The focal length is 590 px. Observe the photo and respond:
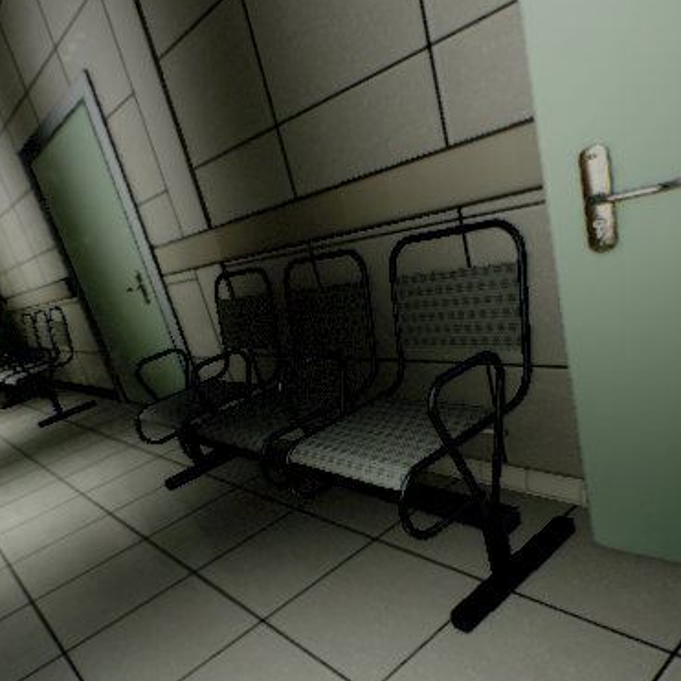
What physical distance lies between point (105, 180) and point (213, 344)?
1.28 m

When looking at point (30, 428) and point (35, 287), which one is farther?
point (35, 287)

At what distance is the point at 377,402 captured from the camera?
202 centimetres

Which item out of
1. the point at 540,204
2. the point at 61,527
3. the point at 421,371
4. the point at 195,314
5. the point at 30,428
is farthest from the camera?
the point at 30,428

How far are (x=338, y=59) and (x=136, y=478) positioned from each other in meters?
2.40

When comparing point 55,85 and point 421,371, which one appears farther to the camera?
point 55,85

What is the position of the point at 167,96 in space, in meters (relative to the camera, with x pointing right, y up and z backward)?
(-0.83, 1.13, -3.01)

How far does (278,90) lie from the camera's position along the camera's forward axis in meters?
2.42

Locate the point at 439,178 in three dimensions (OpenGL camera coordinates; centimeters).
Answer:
(30, 48, -191)

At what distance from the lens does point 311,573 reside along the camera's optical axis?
1.91 m

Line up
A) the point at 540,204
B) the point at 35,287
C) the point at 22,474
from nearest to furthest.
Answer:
the point at 540,204
the point at 22,474
the point at 35,287

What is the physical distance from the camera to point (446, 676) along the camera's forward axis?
1331mm

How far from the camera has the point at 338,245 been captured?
244 centimetres

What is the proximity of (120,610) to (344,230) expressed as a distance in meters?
1.63

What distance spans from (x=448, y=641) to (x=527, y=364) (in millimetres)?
806

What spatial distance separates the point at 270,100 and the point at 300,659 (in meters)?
2.05

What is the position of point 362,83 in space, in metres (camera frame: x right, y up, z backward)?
(0.07, 0.82, -2.09)

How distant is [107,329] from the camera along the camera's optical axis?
16.3ft

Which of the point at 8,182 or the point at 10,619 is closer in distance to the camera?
the point at 10,619

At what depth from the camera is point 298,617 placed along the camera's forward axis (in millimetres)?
1695

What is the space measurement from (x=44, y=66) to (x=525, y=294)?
12.2ft

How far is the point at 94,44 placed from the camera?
3425mm

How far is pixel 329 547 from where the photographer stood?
2.04m
